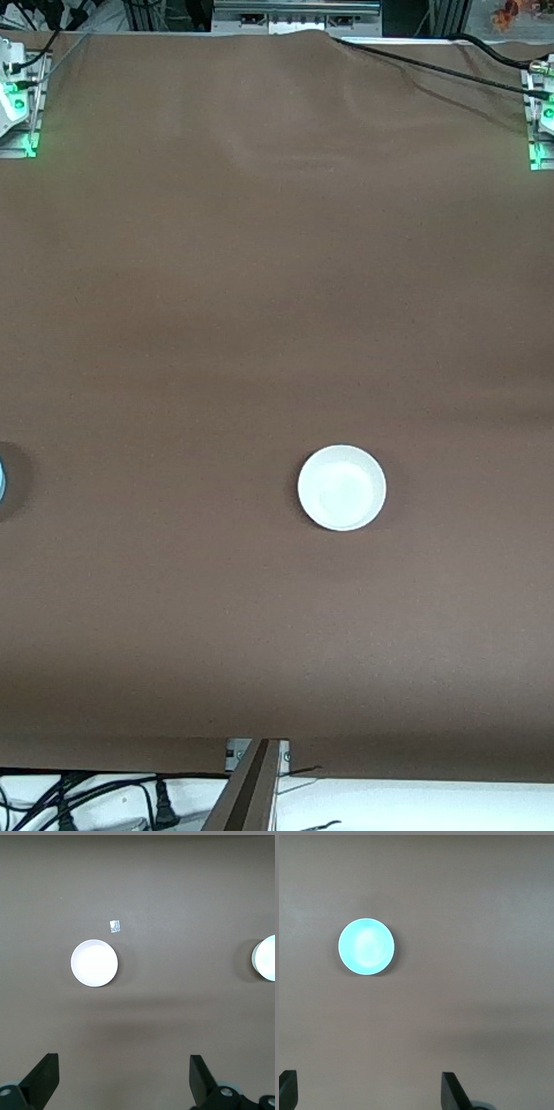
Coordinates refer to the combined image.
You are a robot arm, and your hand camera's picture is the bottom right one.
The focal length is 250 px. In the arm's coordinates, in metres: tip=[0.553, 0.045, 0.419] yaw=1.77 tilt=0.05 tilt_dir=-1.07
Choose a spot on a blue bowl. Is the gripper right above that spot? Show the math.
Blue bowl: pixel (366, 947)
Going straight down, the gripper lands at: (390, 990)
Error right in the image ≈ -0.053 m
Error up in the image ≈ 0.101 m
Image right, in the arm's axes = (cos(yaw), sin(yaw)) = (cos(1.77), sin(1.77)) = (-0.198, 0.980)
Image up, in the arm's axes = (-sin(yaw), cos(yaw)) = (-0.980, -0.198)
Move = error right × image right + error up × image up = -0.053 × (-0.198, 0.980) + 0.101 × (-0.980, -0.198) = (-0.088, -0.072) m
Goal = tip + move = (0.553, 0.045) + (-0.088, -0.072) = (0.465, -0.027) m
Length of the move = √((-0.088)² + (-0.072)²) = 0.114 m
Lined up (within 0.02 m)? 0.114 ≥ 0.02, so no
